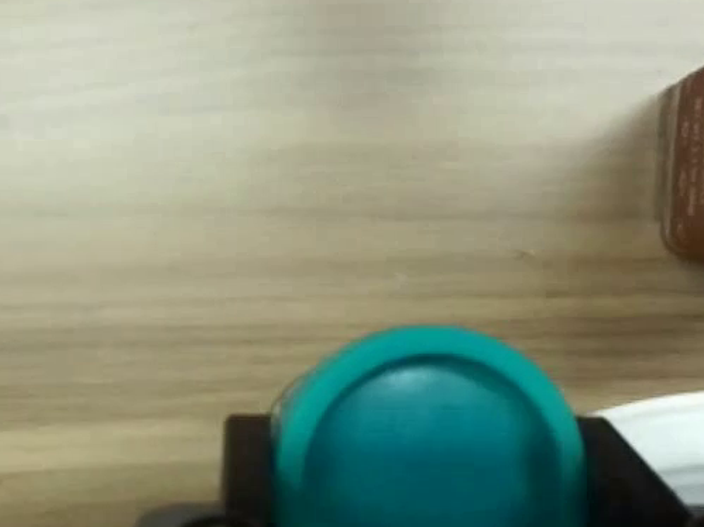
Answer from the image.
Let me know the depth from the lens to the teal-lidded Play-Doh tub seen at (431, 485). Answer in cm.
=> 15.7 cm
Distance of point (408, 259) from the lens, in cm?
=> 25.8 cm
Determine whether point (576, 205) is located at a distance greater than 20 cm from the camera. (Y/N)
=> Y
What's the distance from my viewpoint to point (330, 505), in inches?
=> 6.1 in
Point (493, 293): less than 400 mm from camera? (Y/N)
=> Y
